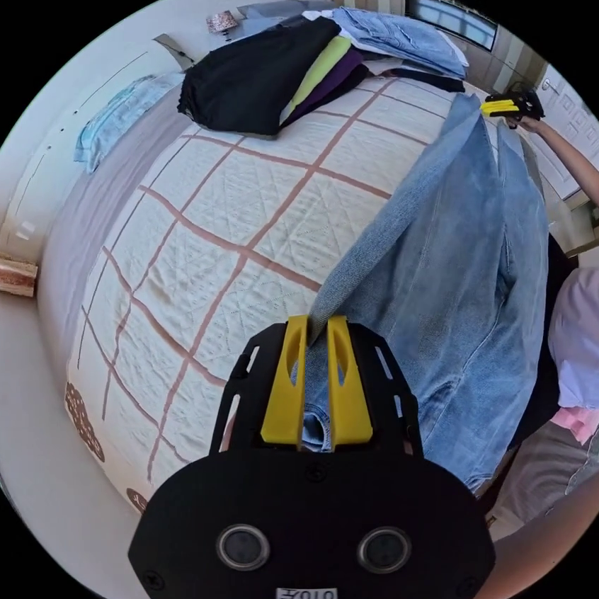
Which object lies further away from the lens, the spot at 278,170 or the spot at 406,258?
spot at 278,170
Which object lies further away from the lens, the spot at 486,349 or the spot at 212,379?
spot at 212,379
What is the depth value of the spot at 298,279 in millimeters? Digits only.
299
